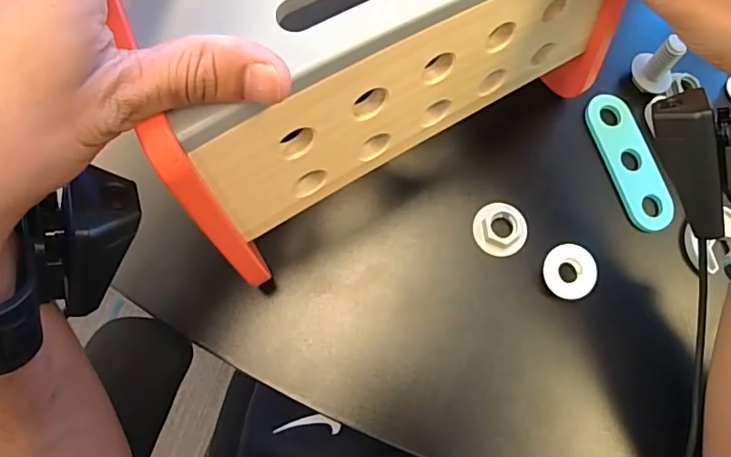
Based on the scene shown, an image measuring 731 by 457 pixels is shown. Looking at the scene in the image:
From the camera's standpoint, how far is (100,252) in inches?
8.08

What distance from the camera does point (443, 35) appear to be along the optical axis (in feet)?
0.724

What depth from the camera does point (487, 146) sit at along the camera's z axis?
15.81 inches

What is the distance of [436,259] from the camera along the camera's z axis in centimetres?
33.3

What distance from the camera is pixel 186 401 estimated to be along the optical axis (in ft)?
3.301

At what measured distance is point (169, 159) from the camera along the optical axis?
7.34 inches

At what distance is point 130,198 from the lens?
203 mm

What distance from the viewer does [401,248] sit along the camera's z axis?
0.337m

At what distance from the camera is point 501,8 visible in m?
0.225
